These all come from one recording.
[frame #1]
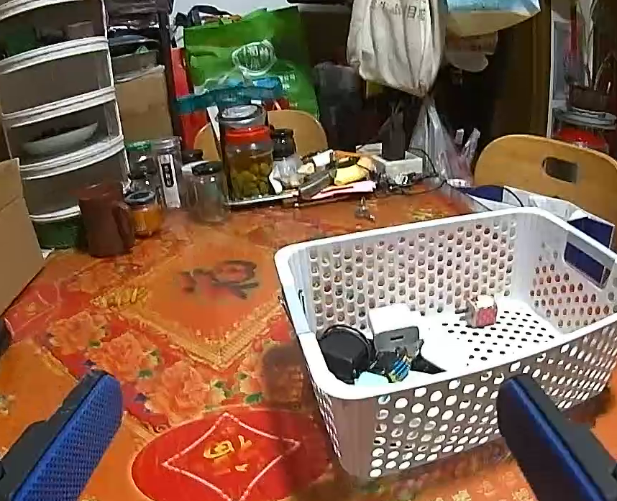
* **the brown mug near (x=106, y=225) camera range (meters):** 0.76
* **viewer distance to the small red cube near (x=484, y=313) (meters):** 0.51
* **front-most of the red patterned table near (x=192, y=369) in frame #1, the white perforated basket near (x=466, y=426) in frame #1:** white perforated basket
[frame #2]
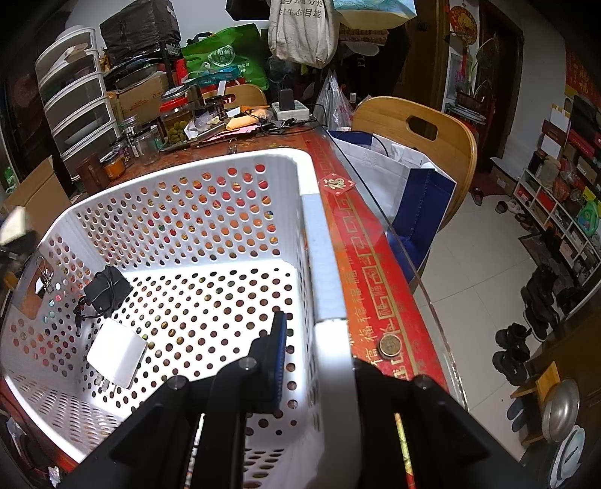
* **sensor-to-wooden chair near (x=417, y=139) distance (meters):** 0.48
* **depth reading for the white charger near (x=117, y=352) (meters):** 0.15
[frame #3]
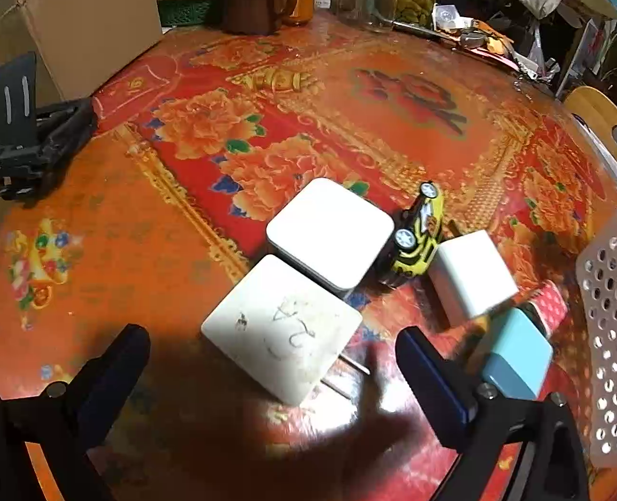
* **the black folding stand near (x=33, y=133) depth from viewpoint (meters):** 0.14
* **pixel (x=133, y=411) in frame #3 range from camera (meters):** 0.11
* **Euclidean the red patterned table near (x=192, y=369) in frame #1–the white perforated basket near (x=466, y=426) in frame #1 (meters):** 0.32
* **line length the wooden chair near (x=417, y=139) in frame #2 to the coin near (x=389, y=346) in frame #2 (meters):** 0.54
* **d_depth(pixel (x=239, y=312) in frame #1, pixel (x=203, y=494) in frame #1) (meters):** 0.26
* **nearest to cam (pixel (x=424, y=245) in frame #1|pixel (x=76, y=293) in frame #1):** pixel (x=424, y=245) in frame #1
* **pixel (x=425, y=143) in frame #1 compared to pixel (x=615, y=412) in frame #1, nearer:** pixel (x=615, y=412) in frame #1
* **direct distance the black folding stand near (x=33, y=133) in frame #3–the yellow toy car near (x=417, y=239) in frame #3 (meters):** 0.28
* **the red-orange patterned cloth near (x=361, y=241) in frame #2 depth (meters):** 0.28
